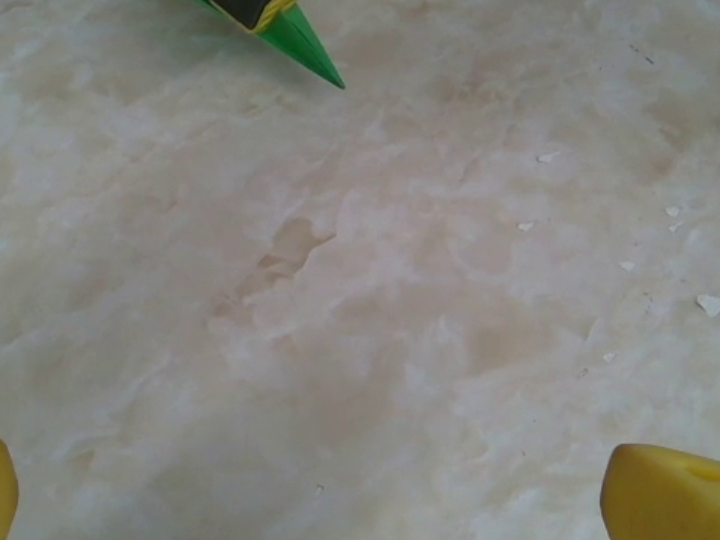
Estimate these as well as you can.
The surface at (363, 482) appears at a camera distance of 27 cm.
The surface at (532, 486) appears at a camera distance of 27 cm.
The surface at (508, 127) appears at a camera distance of 37 cm.
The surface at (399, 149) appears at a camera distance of 36 cm.
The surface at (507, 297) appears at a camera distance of 31 cm.
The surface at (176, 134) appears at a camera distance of 36 cm.
